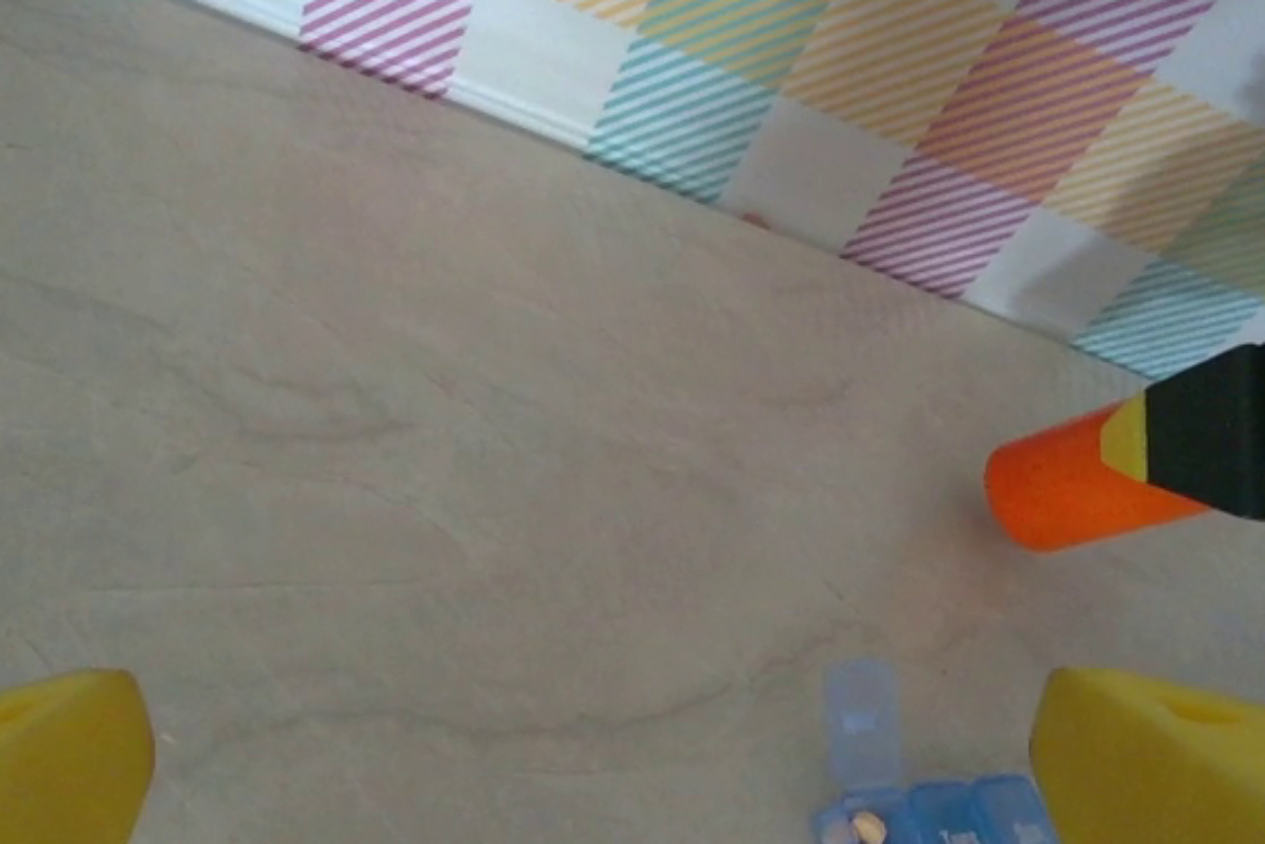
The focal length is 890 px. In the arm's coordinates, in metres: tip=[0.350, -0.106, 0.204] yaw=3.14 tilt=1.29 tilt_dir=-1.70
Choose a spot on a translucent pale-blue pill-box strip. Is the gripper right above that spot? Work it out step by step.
Translucent pale-blue pill-box strip: at (957, 840)
Where the gripper would land: below the picture
Gap right in the picture ≈ 0.195 m
Gap up in the picture ≈ 0.060 m
Picture right, in the arm's axes = (cos(yaw), sin(yaw)) = (cos(3.14), sin(3.14)) = (-1.000, 0.002)
Picture up, in the arm's axes = (-sin(yaw), cos(yaw)) = (-0.002, -1.000)
Move = gap right × picture right + gap up × picture up = 0.195 × (-1.000, 0.002) + 0.060 × (-0.002, -1.000) = (-0.195, -0.060) m
Target = tip + move = (0.350, -0.106) + (-0.195, -0.060) = (0.155, -0.166) m
Length of the move = √((-0.195)² + (-0.060)²) = 0.204 m
Lined up (within 0.02 m)? 0.204 ≥ 0.02, so no
